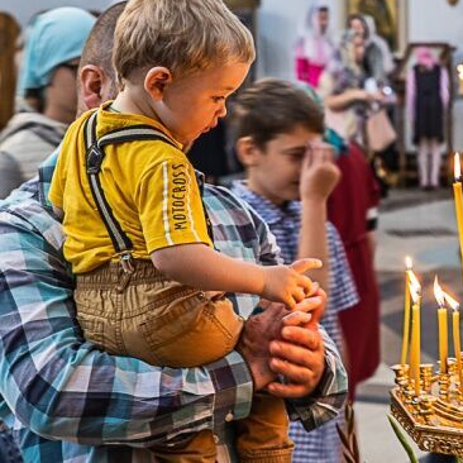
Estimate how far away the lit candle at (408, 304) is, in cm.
235.0
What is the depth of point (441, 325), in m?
2.252
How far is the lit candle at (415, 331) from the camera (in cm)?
225.8
